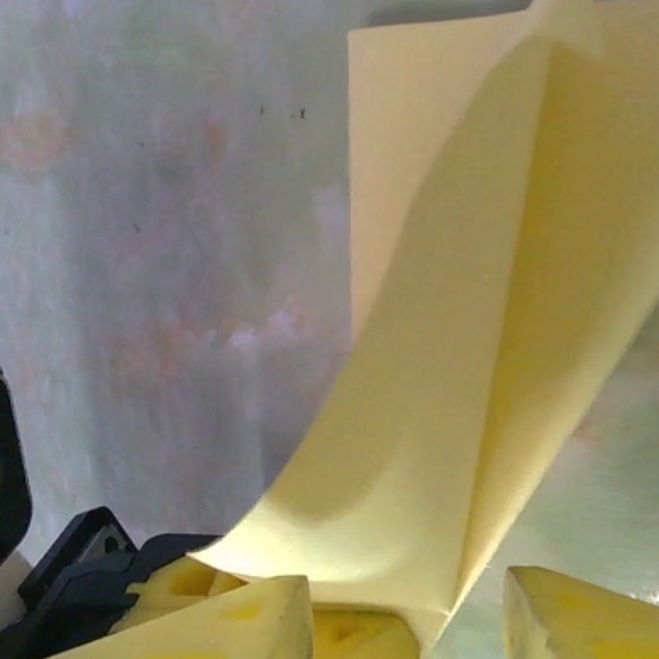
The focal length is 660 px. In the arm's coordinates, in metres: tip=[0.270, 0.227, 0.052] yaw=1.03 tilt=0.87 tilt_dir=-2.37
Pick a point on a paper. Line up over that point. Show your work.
Paper: at (526, 275)
Spot straight below the gripper: (571, 508)
Error right in the picture ≈ -0.008 m
Error up in the picture ≈ 0.042 m
Picture right, in the arm's axes = (cos(yaw), sin(yaw)) = (cos(1.03), sin(1.03)) = (0.515, 0.857)
Picture up, in the arm's axes = (-sin(yaw), cos(yaw)) = (-0.857, 0.515)
Move = error right * picture right + error up * picture up = -0.008 * (0.515, 0.857) + 0.042 * (-0.857, 0.515) = (-0.040, 0.015) m
Goal = tip + move = (0.270, 0.227) + (-0.040, 0.015) = (0.230, 0.242) m
Length of the move = sqrt((-0.040)^2 + 0.015^2) = 0.043 m
Lined up before moving (within 0.02 m)? 0.043 >= 0.02, so no
